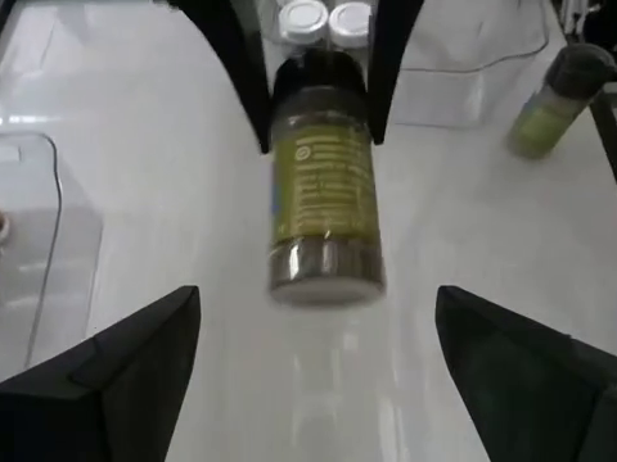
how far between the point at column 519, row 413 and the point at column 525, row 22
Measure in cm.
57.9
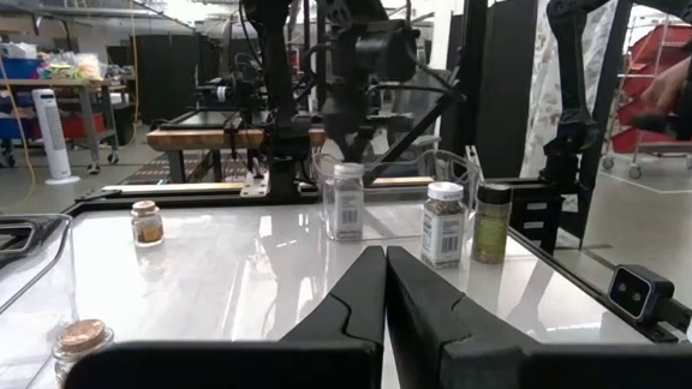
how far between the point at column 155, row 136 and the point at column 132, row 237
Measure in cm.
128.2
